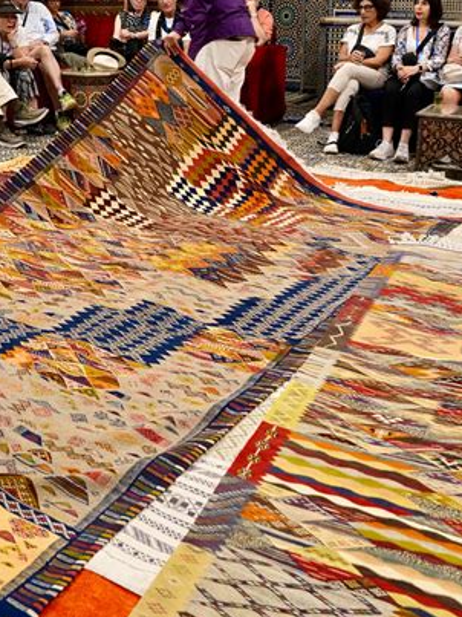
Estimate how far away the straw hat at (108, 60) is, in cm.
600.0
